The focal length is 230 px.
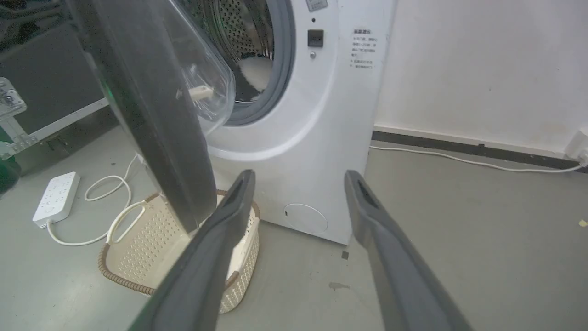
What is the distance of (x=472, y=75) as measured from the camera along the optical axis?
681 mm

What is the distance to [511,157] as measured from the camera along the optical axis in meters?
0.768

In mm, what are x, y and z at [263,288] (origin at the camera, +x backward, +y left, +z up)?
(-521, 67, -290)

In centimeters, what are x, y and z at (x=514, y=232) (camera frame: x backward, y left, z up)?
(-57.7, -60.3, -18.7)

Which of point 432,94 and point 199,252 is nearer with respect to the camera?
point 199,252

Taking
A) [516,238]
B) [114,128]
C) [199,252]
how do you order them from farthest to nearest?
[114,128], [516,238], [199,252]

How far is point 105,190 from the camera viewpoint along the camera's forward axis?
0.808 metres

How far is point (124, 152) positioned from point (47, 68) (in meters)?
0.421

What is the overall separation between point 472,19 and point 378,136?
458 millimetres

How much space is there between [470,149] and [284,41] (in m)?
0.832

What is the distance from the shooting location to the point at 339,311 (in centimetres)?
47.2

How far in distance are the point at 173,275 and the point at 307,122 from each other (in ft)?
1.158

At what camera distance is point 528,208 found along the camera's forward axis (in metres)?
0.629

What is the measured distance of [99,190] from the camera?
810 mm

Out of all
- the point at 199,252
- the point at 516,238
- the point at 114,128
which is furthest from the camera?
the point at 114,128

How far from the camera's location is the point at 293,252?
58.4 centimetres

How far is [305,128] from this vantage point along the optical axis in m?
0.398

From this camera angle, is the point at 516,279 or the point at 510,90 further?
the point at 510,90

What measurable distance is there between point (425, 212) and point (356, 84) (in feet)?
1.717

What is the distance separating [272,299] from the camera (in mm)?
500

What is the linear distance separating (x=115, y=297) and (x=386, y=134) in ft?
3.254

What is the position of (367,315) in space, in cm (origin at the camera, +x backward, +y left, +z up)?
(-46.1, -15.8, -31.8)

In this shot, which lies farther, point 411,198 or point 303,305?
point 411,198
